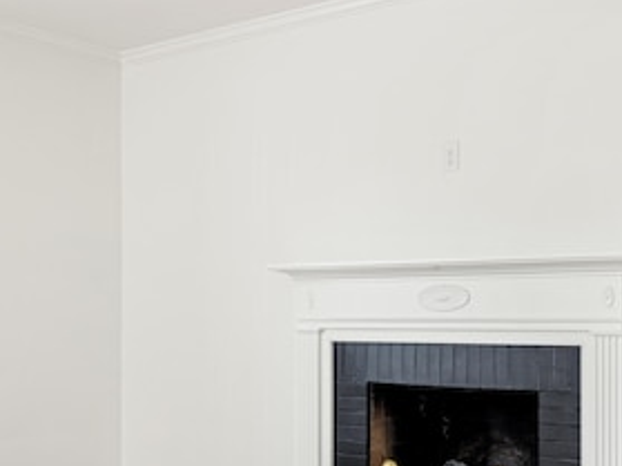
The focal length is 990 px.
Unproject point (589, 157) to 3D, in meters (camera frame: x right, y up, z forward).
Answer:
(1.06, 0.29, 3.75)

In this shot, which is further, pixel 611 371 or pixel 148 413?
pixel 148 413

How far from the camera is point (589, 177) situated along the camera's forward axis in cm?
375

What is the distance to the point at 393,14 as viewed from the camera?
14.3 feet

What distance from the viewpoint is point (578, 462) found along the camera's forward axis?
3638 millimetres

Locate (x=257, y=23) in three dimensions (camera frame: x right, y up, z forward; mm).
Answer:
(-248, 989, 4812)

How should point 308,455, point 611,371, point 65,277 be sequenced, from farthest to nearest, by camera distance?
point 65,277
point 308,455
point 611,371

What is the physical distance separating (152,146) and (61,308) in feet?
3.17

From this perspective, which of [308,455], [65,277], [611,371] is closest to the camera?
[611,371]

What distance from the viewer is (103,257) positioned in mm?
5321

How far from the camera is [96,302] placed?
527cm

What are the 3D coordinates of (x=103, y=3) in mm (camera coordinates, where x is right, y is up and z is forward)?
(-923, 1023, 4603)

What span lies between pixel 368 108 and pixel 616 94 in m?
1.15

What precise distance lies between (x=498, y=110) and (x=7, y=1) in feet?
7.39

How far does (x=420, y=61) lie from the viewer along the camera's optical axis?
427 centimetres

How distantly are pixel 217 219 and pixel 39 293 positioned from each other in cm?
96

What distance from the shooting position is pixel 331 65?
15.0 feet

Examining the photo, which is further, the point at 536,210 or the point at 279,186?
the point at 279,186

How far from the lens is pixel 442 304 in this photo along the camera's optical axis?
3994 mm

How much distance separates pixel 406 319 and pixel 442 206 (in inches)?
19.8

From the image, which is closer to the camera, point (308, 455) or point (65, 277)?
point (308, 455)

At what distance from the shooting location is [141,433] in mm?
5234

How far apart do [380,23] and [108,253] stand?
196cm
